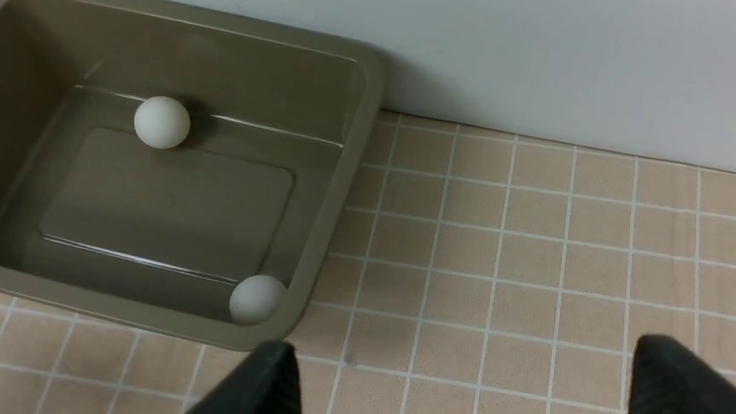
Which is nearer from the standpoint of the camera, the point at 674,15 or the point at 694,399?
the point at 694,399

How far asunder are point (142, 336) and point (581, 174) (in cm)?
34.2

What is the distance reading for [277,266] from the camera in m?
0.577

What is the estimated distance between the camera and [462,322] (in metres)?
0.543

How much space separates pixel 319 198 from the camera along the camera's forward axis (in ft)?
1.967

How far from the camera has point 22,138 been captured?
63.1 cm

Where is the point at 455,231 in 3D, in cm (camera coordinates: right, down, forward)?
(6.5, 1.8, 57.6)

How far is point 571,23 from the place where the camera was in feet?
1.608

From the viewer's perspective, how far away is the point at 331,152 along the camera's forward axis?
2.027 ft

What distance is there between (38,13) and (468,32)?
32.6 centimetres

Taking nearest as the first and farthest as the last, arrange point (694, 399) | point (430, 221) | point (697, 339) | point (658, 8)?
point (694, 399) → point (658, 8) → point (697, 339) → point (430, 221)

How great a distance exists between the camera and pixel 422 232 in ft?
1.896

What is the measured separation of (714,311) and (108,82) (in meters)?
0.502

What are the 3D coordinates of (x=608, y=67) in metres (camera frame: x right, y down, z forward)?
(0.164, -0.096, 0.517)

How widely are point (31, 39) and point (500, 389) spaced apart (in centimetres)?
43.9

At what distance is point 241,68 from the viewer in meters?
0.590

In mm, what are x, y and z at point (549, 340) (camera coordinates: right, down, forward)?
(126, 93, 531)

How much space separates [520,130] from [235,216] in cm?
23.1

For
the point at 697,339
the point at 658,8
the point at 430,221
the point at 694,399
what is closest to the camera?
the point at 694,399

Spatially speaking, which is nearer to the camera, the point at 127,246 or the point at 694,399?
the point at 694,399

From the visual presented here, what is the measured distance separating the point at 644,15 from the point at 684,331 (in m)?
0.219

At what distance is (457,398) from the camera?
0.519 metres

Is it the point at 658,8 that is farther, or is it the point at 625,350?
the point at 625,350
